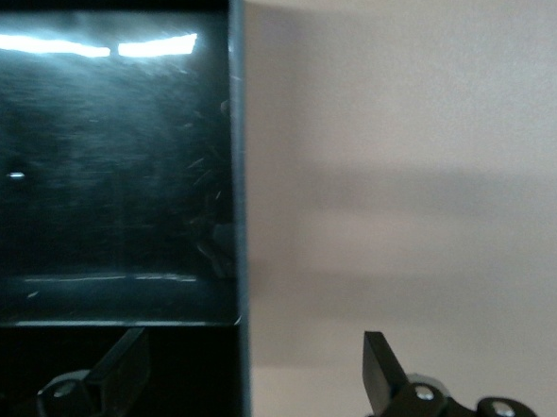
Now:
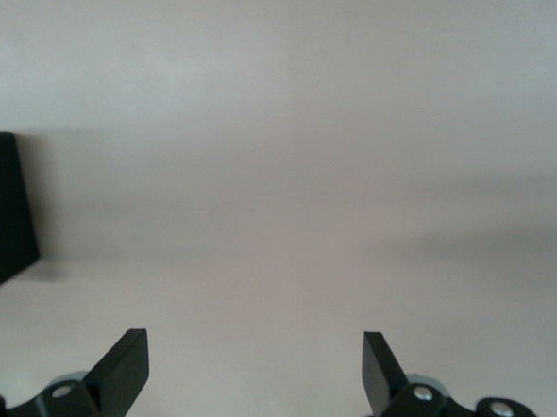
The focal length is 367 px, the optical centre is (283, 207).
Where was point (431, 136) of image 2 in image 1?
[337, 236]
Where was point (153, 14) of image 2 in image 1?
out of view
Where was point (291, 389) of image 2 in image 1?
out of view
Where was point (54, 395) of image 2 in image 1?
on the gripper
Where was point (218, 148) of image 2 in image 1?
out of view
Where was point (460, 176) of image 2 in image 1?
[377, 312]
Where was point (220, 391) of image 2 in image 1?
out of view
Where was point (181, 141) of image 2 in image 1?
out of view
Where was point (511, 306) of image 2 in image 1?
out of view
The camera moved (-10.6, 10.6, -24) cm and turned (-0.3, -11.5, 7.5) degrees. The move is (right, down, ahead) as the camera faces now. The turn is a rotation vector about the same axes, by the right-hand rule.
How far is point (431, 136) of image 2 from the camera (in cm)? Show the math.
Match in image 1: (337, 236)
Lens distortion: small
Corrected for the turn = (337, 236) rotated by (0.3, 11.5, -7.5) degrees = (419, 223)
Shift in y = 223 - 136 = 87 px
Pixels from centre = 223 - 207 = 16 px
Depth = (focal length * move down - pixels from centre * move ahead) / shift = (367 * 10.6 - 16 * (-24)) / 87 = (3890.2 - (-384)) / 87 = 4274.2 / 87 = 49.1 cm
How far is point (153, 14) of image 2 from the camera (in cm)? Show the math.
Match in image 1: out of view, so can't triangulate
Estimated depth ~ 49.7 cm
